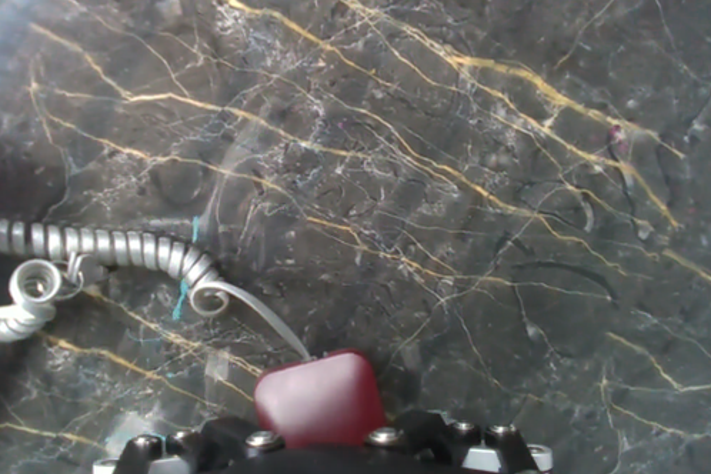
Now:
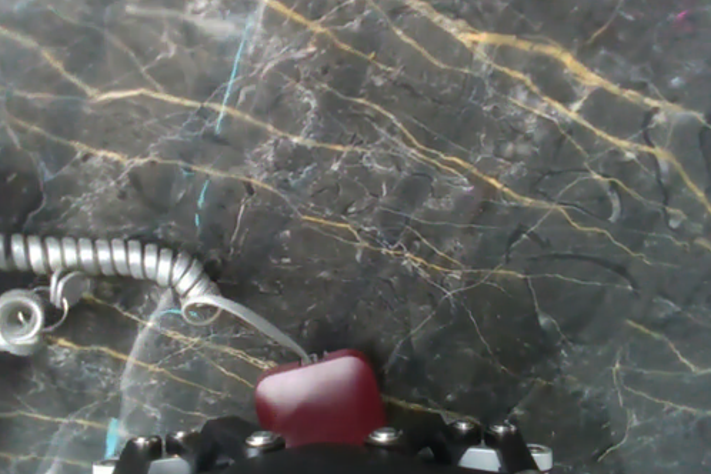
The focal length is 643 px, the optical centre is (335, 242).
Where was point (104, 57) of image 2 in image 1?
[140, 63]
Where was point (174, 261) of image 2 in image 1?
[186, 253]
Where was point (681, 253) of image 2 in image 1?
[652, 264]
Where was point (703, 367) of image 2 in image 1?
[684, 385]
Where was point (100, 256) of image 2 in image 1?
[116, 245]
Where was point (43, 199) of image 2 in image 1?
[66, 192]
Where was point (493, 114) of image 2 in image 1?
[477, 128]
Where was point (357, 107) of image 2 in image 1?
[360, 117]
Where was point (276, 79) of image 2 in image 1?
[289, 88]
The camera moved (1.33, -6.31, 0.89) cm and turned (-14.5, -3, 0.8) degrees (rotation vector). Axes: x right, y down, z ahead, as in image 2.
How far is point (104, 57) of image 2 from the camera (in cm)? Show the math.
Match in image 1: (140, 63)
Lens distortion: small
Corrected for the turn = (140, 63) rotated by (14.5, 3, -0.8) degrees = (153, -123)
Disparity in y = -123 - 57 = -180 px
Pixels from centre = -123 - 242 = -365 px
Depth = (focal length · move down - pixels from centre · move ahead) / disparity = (643 · (-6.31) - (-365) · 0.89) / (-180) = (-4057.33 - (-324.85)) / (-180) = -3732.48 / (-180) = 20.7 cm
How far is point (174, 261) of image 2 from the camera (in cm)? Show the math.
Match in image 1: (186, 253)
Lens distortion: small
Corrected for the turn = (186, 253) rotated by (14.5, 3, -0.8) degrees = (217, 90)
Disparity in y = 90 - 261 = -171 px
Pixels from centre = 90 - 242 = -152 px
Depth = (focal length · move down - pixels from centre · move ahead) / disparity = (643 · (-6.31) - (-152) · 0.89) / (-171) = (-4057.33 - (-135.28)) / (-171) = -3922.05 / (-171) = 22.9 cm
